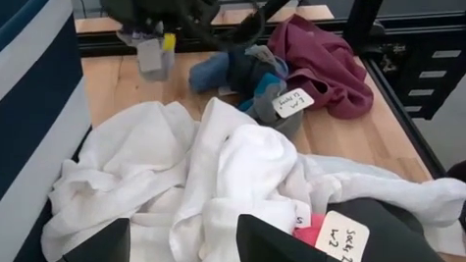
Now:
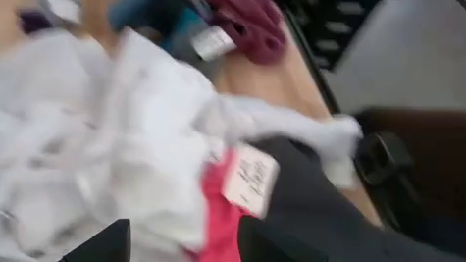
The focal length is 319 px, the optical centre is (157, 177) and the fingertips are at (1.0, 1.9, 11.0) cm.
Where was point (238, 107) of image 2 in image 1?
[324, 170]
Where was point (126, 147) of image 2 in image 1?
[212, 209]
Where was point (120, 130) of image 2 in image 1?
[206, 191]
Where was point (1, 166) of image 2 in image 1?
[101, 222]
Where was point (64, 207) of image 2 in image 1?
out of view
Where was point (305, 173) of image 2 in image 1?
[403, 241]
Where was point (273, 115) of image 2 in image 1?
[362, 179]
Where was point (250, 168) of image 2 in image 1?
[340, 234]
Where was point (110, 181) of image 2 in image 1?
[198, 241]
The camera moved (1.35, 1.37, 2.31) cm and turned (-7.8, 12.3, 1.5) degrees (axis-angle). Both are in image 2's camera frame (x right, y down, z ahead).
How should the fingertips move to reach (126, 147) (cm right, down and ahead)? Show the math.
In image 1: (212, 209)
Lens distortion: small
With the camera's turn undone = (212, 209) rotated by (7.8, -12.3, -1.5) degrees = (143, 165)
Parallax in y = 165 - 147 = 18 px
Pixels from centre = 165 - 177 = -12 px
Depth = (focal length × move down - pixels from centre × move ahead) / parallax = (319 × 1.37 - (-12) × 2.31) / 18 = (437.03 - (-27.72)) / 18 = 464.75 / 18 = 25.8 cm
Right of the camera = (x - centre x) × depth / focal length = (126 - 157) × 25.8 / 319 = -2.5 cm
Down from the camera = (y - centre y) × depth / focal length = (147 - 177) × 25.8 / 319 = -2.4 cm
From the fingertips = (right, down, depth) - fingertips = (-2.5, -2.4, 25.8) - (1.0, 1.9, 11.0) = (-3.5, -4.3, 14.8) cm
Between the fingers? no
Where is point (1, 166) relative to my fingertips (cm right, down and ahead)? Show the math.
In image 1: (101, 222)
Lens distortion: small
With the camera's turn undone = (101, 222) rotated by (7.8, -12.3, -1.5) degrees = (28, 182)
Parallax in x = 28 - 1 = 27 px
Pixels from centre = 28 - 157 = -129 px
Depth = (focal length × move right - pixels from centre × move ahead) / parallax = (319 × 1.35 - (-129) × 2.31) / 27 = (430.65 - (-297.99)) / 27 = 728.64 / 27 = 27.0 cm
Right of the camera = (x - centre x) × depth / focal length = (1 - 157) × 27.0 / 319 = -13.2 cm
Down from the camera = (y - centre y) × depth / focal length = (166 - 177) × 27.0 / 319 = -0.9 cm
From the fingertips = (right, down, depth) - fingertips = (-13.2, -0.9, 27.0) - (1.0, 1.9, 11.0) = (-14.2, -2.8, 16.0) cm
Between the fingers? no
